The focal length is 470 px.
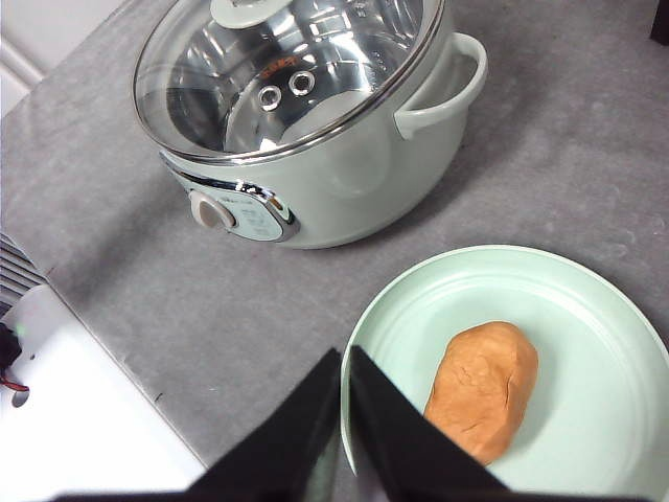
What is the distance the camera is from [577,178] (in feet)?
1.204

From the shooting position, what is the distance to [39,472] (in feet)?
1.305

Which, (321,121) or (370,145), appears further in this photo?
(321,121)

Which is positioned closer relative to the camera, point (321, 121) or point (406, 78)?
point (406, 78)

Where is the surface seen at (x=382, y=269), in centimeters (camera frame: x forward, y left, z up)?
(38.4, -3.1, -1.6)

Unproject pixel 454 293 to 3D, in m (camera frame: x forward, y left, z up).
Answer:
(0.346, -0.081, -0.032)

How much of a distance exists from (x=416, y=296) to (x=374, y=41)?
0.229 meters

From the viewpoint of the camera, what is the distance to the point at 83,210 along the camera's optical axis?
53.9cm

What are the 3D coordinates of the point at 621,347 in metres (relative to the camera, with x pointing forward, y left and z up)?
(0.294, -0.172, -0.061)

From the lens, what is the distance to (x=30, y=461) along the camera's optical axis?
1.331ft

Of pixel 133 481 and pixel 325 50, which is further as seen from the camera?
pixel 325 50

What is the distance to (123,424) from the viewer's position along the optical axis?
393mm

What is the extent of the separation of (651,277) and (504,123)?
0.172 meters

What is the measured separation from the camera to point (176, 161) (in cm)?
34.0

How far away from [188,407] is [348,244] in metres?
0.185

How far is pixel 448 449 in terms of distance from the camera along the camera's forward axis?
7.8 centimetres

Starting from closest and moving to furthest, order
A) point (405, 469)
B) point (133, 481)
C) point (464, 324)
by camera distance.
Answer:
point (405, 469), point (464, 324), point (133, 481)

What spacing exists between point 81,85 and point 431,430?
0.749 meters

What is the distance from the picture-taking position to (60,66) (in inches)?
28.25

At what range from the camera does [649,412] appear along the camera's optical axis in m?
0.275

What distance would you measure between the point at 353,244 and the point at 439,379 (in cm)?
15.7

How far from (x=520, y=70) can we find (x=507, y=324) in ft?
0.855

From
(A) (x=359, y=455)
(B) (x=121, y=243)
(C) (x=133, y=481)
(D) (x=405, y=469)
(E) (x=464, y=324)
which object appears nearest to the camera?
(D) (x=405, y=469)
